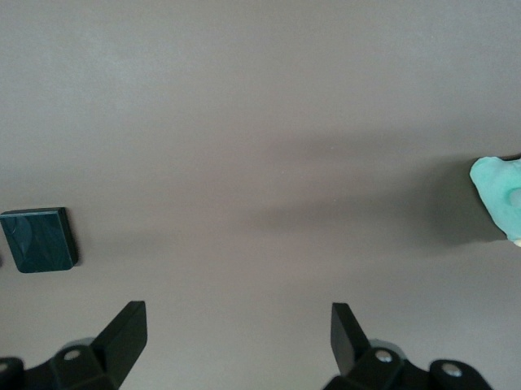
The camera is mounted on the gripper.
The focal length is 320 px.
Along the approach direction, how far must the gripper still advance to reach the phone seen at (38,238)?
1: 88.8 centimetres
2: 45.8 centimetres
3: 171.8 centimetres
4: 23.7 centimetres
4

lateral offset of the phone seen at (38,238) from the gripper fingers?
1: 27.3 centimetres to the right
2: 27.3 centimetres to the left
2

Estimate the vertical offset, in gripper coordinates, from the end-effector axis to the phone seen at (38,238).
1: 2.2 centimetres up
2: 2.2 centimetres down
2

